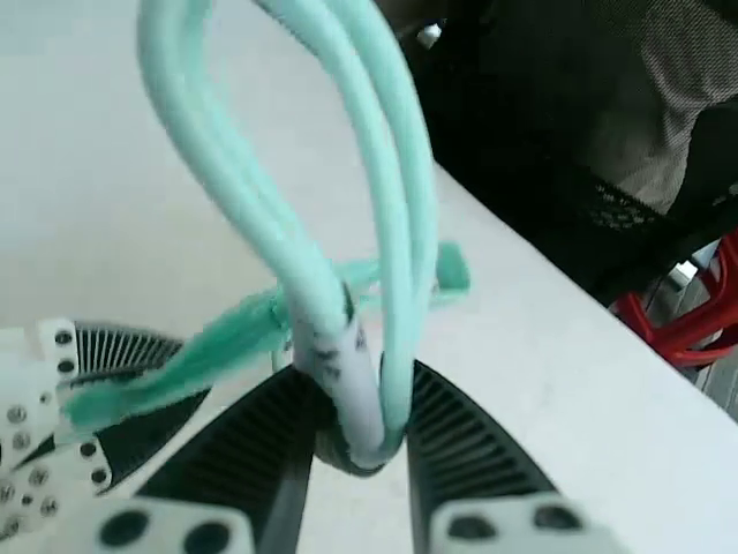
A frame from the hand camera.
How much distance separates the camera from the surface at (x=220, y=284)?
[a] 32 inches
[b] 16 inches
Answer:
b
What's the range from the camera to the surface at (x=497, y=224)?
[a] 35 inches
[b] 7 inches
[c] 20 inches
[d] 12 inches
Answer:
c
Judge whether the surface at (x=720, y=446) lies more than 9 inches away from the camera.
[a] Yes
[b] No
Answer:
a
